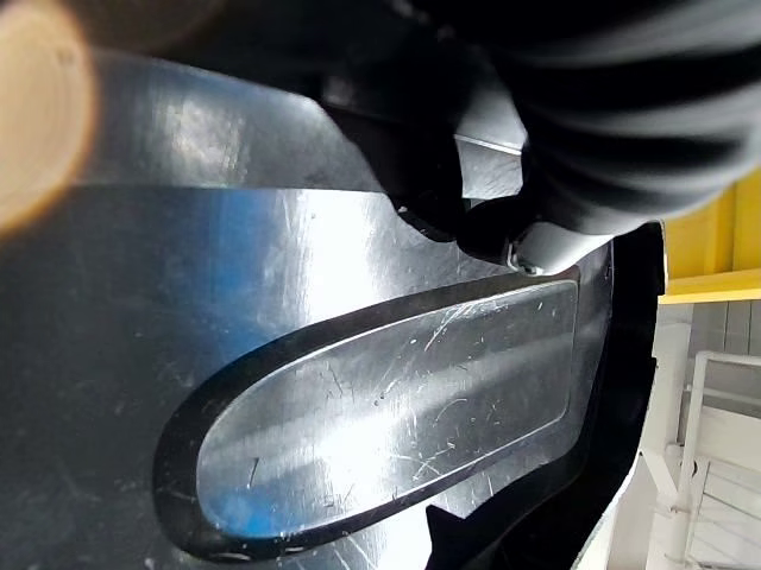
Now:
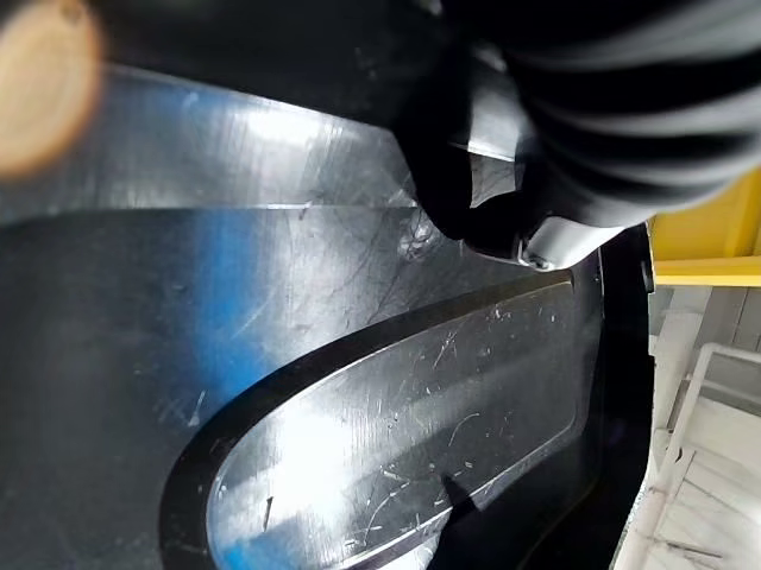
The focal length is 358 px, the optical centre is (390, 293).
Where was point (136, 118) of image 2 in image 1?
moved
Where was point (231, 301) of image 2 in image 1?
moved
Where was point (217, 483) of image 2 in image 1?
moved
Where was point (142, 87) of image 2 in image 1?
on the gripper
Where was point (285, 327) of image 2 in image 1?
moved
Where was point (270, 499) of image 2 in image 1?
moved
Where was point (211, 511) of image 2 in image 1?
moved
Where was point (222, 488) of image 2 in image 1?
moved
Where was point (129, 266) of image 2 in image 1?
moved
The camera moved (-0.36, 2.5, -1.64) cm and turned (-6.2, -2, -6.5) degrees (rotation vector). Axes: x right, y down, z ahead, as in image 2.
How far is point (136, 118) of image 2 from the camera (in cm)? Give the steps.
In image 1: it moved, so can't triangulate
Estimated depth ≈ 4.9 cm
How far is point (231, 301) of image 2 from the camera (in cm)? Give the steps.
In image 1: it moved, so can't triangulate
Estimated depth ≈ 6.3 cm
